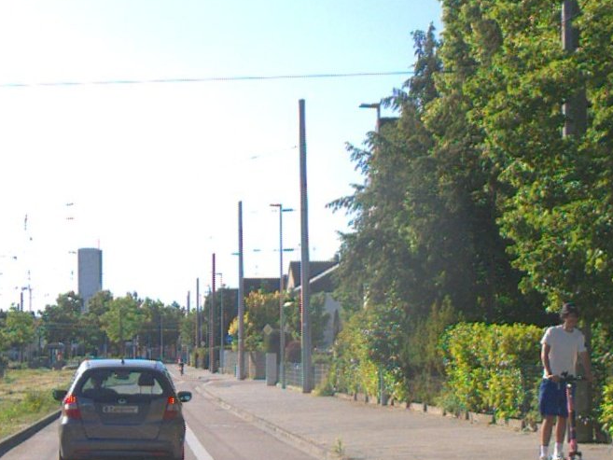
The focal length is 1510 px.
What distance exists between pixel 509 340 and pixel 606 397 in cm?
603

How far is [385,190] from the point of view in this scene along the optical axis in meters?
40.6

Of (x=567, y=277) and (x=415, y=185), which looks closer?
(x=567, y=277)

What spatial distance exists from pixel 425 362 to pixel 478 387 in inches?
227

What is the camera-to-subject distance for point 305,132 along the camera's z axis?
65677 mm

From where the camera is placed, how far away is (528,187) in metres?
21.7

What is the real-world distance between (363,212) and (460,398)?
10.8 m

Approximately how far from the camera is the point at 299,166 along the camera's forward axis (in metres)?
65.4

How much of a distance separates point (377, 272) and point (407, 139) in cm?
581

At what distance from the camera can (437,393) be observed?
37.4 metres

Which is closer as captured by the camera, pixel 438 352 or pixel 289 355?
pixel 438 352

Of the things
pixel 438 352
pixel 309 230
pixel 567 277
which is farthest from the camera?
pixel 309 230

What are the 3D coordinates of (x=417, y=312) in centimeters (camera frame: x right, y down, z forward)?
(291, 208, 4027)

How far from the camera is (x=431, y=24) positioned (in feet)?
154

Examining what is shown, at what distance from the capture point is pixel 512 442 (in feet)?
76.6

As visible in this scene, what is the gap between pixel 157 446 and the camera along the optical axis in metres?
18.6

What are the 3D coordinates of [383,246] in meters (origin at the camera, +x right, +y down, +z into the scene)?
(2.18, 0.48, 43.72)

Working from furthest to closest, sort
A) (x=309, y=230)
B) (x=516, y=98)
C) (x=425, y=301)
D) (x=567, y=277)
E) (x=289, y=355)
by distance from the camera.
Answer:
(x=289, y=355) > (x=309, y=230) > (x=425, y=301) > (x=567, y=277) > (x=516, y=98)

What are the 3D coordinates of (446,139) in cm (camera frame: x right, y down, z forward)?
(369, -228, 4097)

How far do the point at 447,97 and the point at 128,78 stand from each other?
50.8ft

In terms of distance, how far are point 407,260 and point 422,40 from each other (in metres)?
9.88

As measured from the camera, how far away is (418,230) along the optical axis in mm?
39329

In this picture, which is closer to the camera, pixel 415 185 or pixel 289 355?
pixel 415 185
